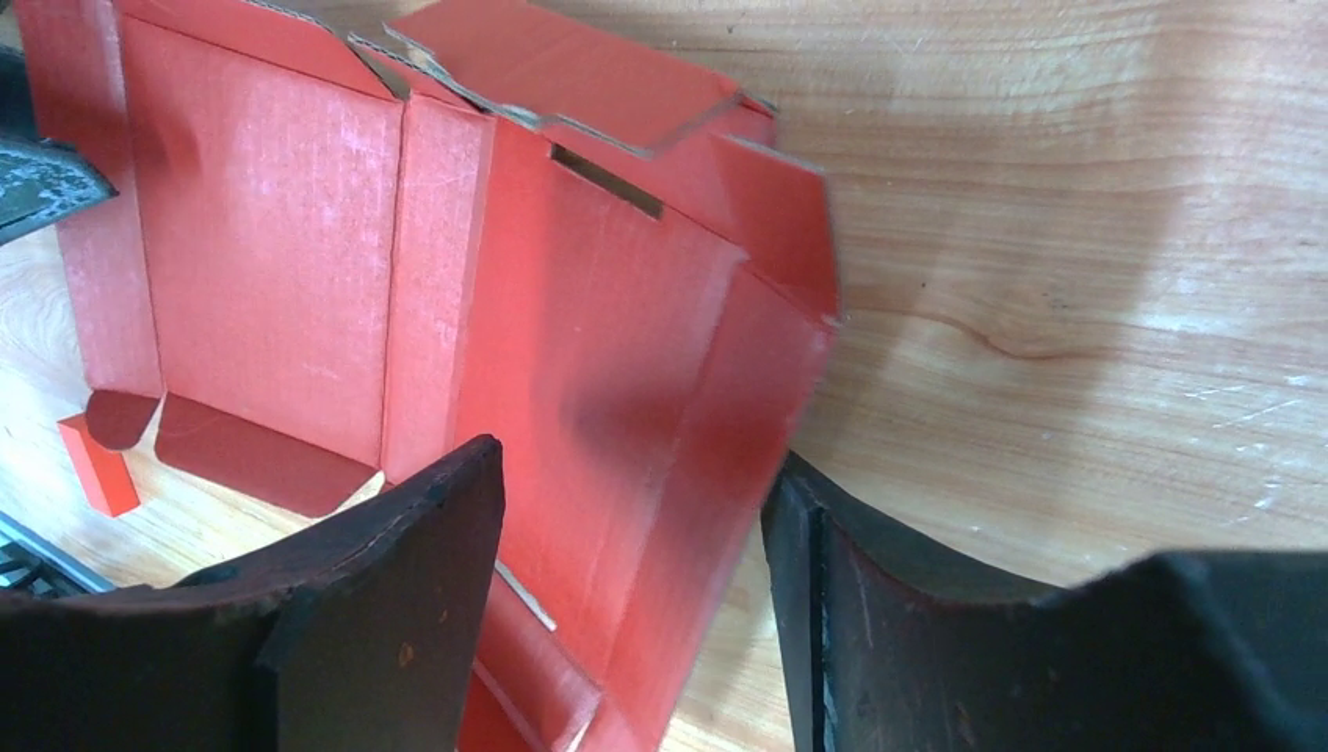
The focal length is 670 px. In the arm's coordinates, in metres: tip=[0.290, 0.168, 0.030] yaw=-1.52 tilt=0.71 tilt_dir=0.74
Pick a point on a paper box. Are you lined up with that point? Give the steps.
Paper box: at (490, 242)
Going straight down, the gripper lands at: (634, 449)
Gap right in the picture ≈ -0.048 m
Gap up in the picture ≈ 0.041 m
Picture right, in the arm's axes = (cos(yaw), sin(yaw)) = (cos(-1.52), sin(-1.52)) = (0.051, -0.999)
Picture up, in the arm's axes = (-sin(yaw), cos(yaw)) = (0.999, 0.051)
Move = gap right · picture right + gap up · picture up = -0.048 · (0.051, -0.999) + 0.041 · (0.999, 0.051) = (0.039, 0.050) m
Goal = tip + move = (0.290, 0.168) + (0.039, 0.050) = (0.329, 0.218) m
Distance to move = √(0.039² + 0.050²) = 0.063 m
Lined up (within 0.02 m)? 0.063 ≥ 0.02, so no
